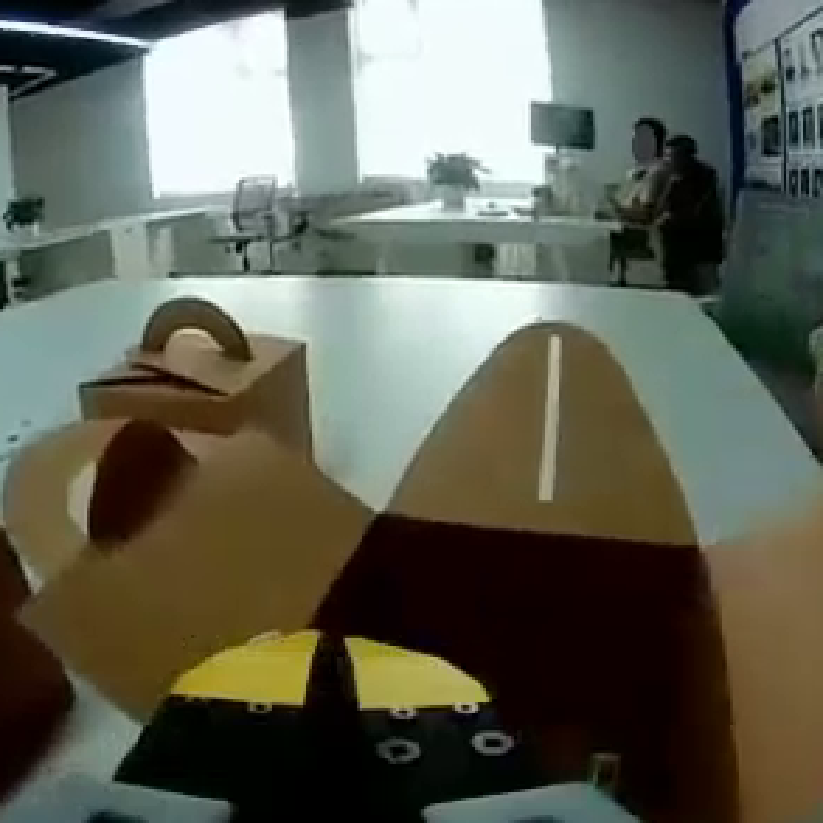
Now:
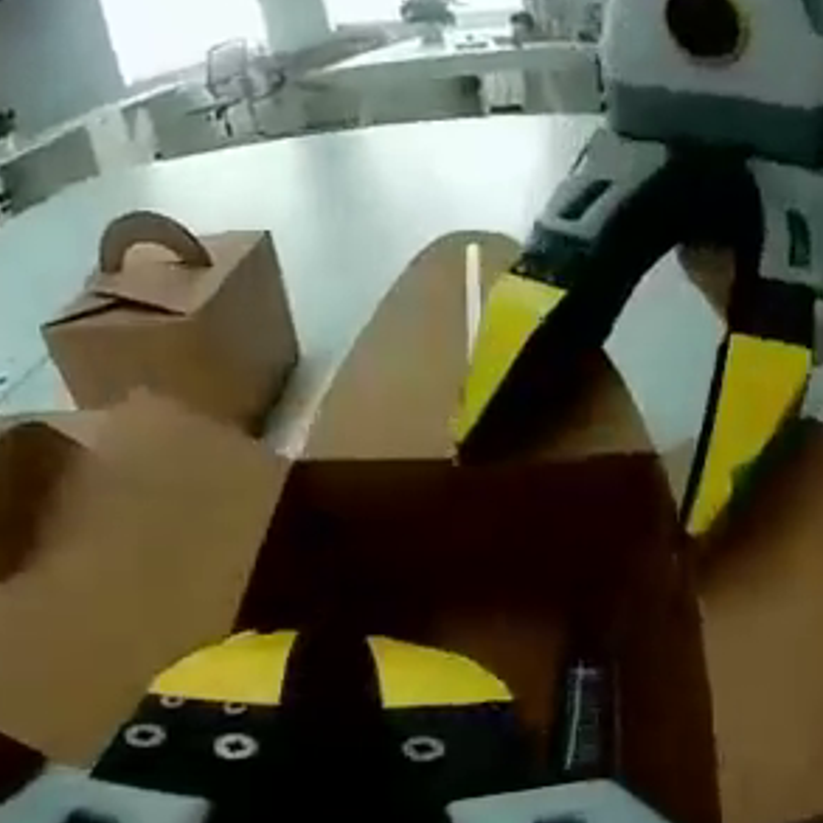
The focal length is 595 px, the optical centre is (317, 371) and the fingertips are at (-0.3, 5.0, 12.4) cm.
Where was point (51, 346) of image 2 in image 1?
[88, 406]
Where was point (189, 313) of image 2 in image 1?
[230, 395]
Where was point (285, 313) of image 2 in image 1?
[306, 419]
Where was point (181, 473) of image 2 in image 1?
[276, 499]
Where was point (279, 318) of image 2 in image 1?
[301, 422]
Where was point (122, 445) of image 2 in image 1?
[225, 464]
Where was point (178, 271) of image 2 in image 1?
[218, 359]
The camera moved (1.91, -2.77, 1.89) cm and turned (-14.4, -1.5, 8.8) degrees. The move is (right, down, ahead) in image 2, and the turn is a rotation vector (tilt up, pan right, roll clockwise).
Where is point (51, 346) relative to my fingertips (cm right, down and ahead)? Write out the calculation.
In image 1: (88, 406)
Lens distortion: too large to triangulate
Depth by eye ≈ 28.9 cm
Right of the camera ≈ -13.9 cm
Down from the camera ≈ -1.3 cm
From the fingertips = (right, down, depth) − fingertips = (-13.9, -1.3, 28.9) − (-0.3, 5.0, 12.4) = (-13.6, -6.3, 16.5) cm
Between the fingers? no
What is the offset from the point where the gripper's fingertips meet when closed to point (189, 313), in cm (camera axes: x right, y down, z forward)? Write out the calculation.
In image 1: (230, 395)
Lens distortion: small
With the camera's turn undone = (230, 395) rotated by (14.4, 1.5, -8.8) degrees = (238, 257)
Parallax in y = 257 − 313 = -56 px
Pixels from centre = 257 − 371 = -114 px
Depth = (focal length × move down − pixels from centre × move ahead) ÷ parallax = (595 × (-2.77) − (-114) × 1.89) ÷ (-56) = (-1648.15 − (-215.46)) ÷ (-56) = -1432.69 ÷ (-56) = 25.6 cm
Right of the camera = (x − centre x) × depth ÷ focal length = (189 − 317) × 25.6 ÷ 595 = -5.5 cm
Down from the camera = (y − centre y) × depth ÷ focal length = (313 − 371) × 25.6 ÷ 595 = -2.5 cm
From the fingertips = (right, down, depth) − fingertips = (-5.5, -2.5, 25.6) − (-0.3, 5.0, 12.4) = (-5.2, -7.5, 13.2) cm
Between the fingers? no
